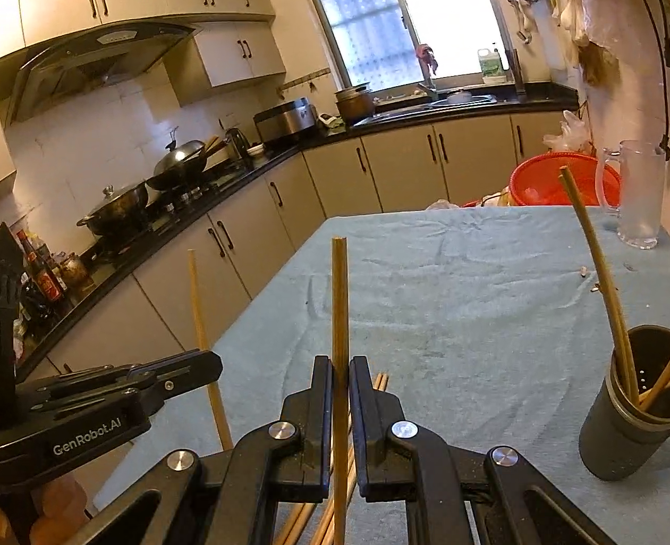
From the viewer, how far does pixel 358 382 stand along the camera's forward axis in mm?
101

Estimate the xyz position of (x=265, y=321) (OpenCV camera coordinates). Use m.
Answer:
(-0.104, 0.072, 0.475)

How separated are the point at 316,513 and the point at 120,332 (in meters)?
0.89

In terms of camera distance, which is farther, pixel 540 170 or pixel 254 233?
pixel 254 233

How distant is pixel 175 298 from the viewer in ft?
3.37

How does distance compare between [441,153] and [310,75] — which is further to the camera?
[310,75]

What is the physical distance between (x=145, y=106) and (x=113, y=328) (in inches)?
48.87

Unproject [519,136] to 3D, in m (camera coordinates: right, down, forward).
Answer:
(0.810, -0.600, 1.177)

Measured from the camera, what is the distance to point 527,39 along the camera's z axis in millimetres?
1126

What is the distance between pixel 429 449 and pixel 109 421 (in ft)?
0.36

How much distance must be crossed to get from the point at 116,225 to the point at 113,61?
73.7 cm

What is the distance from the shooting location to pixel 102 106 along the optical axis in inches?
44.59

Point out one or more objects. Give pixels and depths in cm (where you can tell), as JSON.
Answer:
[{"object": "kitchen counter", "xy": [218, 193], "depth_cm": 120.7}, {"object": "clear glass mug", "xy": [641, 195]}, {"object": "dark grey utensil holder", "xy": [638, 408]}, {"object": "red basket", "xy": [559, 179]}]

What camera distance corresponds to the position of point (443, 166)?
1.43m

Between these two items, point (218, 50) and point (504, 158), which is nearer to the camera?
point (504, 158)

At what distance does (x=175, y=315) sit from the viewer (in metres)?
1.03

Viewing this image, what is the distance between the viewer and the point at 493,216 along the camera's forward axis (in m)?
0.53

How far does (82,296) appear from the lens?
80.0 cm
